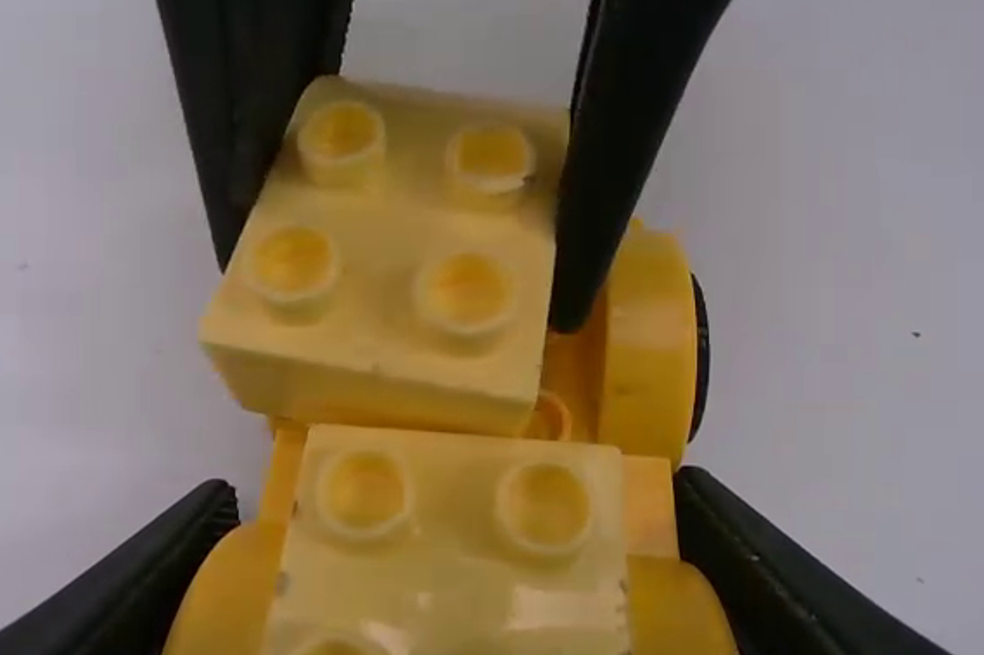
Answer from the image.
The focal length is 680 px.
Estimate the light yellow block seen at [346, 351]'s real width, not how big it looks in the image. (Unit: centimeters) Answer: 3.2 cm.
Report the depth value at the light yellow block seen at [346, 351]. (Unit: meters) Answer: 0.064 m.
